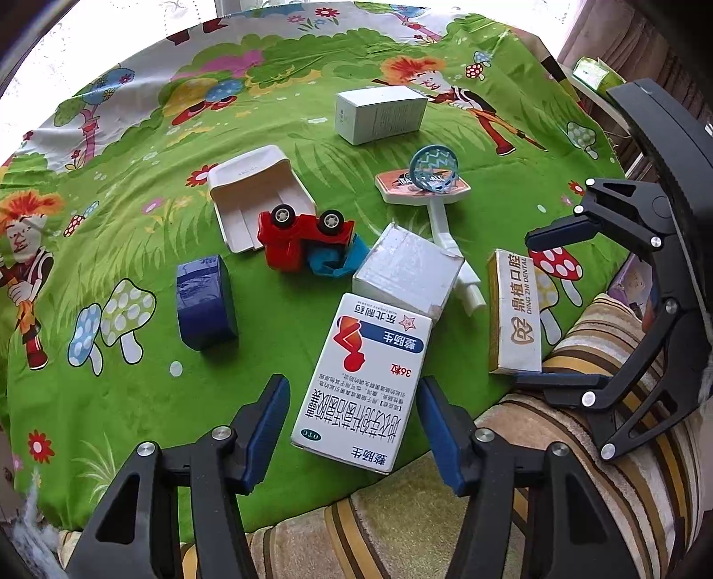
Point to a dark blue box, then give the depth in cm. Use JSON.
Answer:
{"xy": [203, 303], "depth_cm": 13.1}

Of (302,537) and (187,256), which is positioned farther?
(187,256)

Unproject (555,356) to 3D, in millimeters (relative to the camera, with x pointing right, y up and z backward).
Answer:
(136, -33, -145)

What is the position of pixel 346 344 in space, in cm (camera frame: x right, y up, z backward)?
(-0.2, -1.5, -10.9)

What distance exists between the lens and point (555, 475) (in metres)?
0.050

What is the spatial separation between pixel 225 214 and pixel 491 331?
19.4 cm

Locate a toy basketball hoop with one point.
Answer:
(428,178)

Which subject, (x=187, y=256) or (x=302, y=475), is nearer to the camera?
(x=302, y=475)

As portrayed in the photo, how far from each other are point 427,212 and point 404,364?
0.420ft

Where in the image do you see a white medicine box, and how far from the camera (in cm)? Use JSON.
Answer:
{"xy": [363, 379], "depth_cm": 10.4}

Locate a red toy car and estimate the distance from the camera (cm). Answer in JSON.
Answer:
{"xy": [308, 236], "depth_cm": 14.1}

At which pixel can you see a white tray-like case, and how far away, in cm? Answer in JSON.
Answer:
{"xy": [254, 201], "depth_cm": 18.1}

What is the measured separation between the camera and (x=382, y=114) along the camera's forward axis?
0.643 ft

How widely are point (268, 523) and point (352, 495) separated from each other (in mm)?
50

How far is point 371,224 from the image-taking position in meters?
0.181

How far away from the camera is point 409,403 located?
0.331 ft

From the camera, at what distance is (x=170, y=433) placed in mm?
124

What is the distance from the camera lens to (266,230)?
14.0cm

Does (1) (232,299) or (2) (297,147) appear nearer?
(1) (232,299)

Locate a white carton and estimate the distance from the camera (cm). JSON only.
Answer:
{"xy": [379, 114], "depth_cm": 19.3}

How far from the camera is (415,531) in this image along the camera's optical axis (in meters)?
0.079

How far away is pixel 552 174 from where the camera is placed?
0.226 metres

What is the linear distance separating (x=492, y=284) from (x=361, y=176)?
12.8 centimetres
